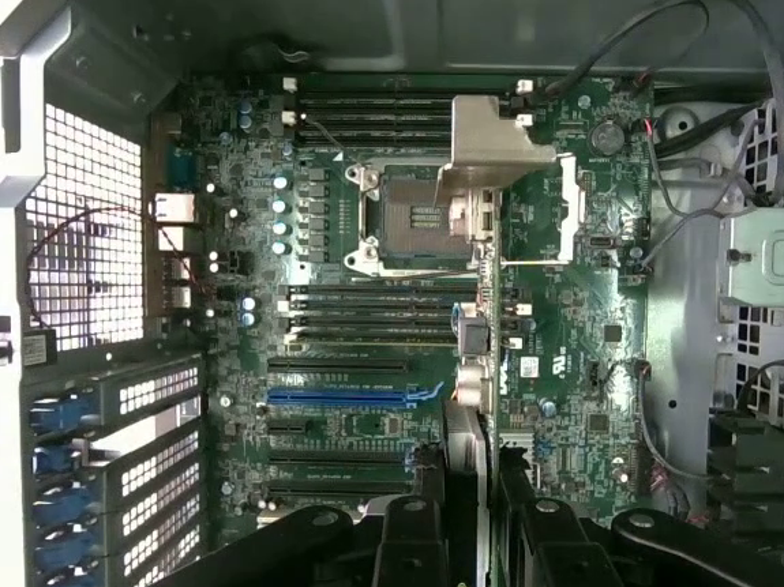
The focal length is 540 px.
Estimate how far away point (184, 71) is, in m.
0.335
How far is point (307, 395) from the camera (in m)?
0.343
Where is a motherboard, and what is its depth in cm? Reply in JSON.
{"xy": [392, 281], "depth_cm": 34.5}
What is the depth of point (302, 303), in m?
0.344
